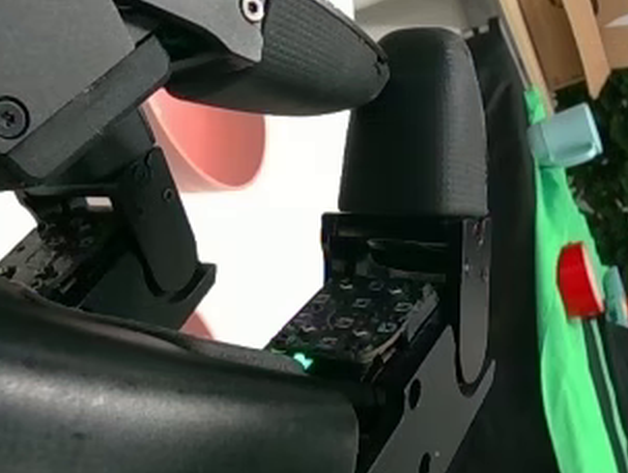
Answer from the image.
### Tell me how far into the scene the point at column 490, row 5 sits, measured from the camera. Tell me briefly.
Around 2.06 m.

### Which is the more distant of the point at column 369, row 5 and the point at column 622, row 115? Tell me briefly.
Looks like the point at column 622, row 115.

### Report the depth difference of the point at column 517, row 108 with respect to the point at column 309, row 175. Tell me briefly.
About 0.52 m further away.

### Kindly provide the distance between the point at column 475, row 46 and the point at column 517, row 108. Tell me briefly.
Close to 0.13 m.

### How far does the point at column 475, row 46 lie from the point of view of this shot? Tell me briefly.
I'd say 1.22 m.

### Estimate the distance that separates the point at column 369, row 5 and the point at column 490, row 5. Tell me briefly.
My estimate is 0.31 m.

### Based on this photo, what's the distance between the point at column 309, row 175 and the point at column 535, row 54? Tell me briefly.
I'd say 1.71 m.

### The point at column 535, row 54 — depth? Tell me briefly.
Somewhere near 2.18 m.

